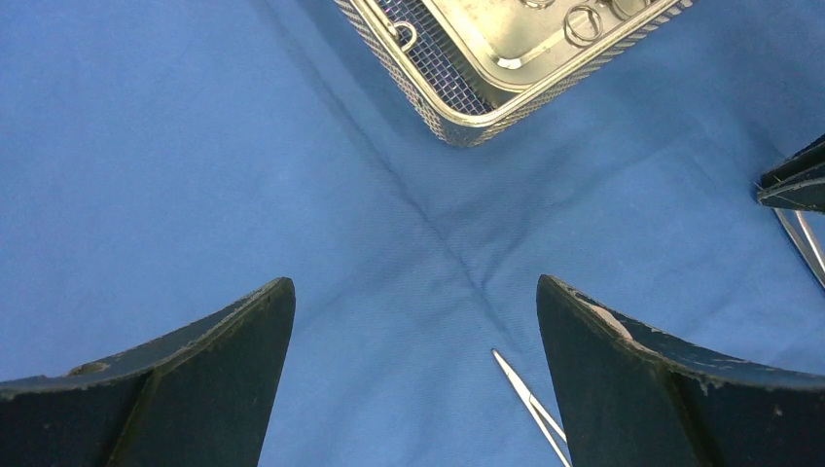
Operator: State whether the blue cloth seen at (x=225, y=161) appears left or right of the gripper. Use a full sentence.
Robot: Aligning the TCP with the blue cloth requires a shift to the left.
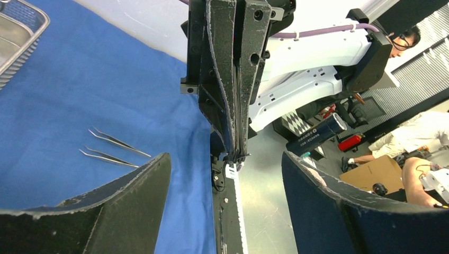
Operator: State whether the blue cloth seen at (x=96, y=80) appears left or right of the gripper. Use a full sentence.
Robot: Aligning the TCP with the blue cloth requires a shift to the left.
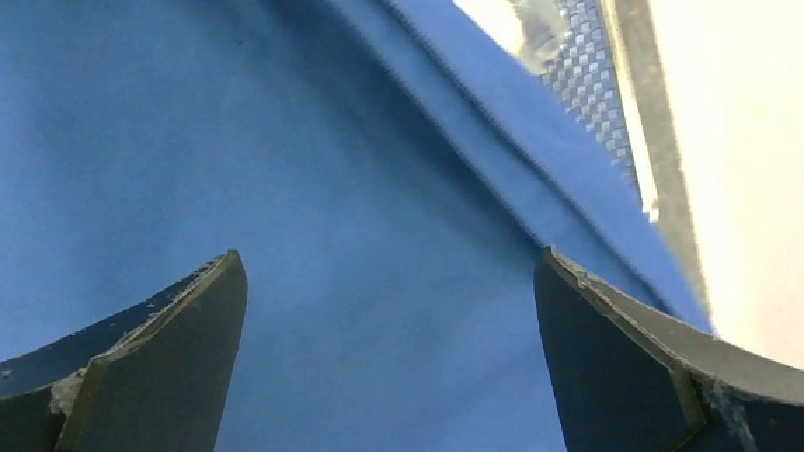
Operator: State whether the blue wrap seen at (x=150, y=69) appears left or right of the gripper. Use a full sentence.
Robot: Aligning the TCP with the blue wrap requires a shift to the left.
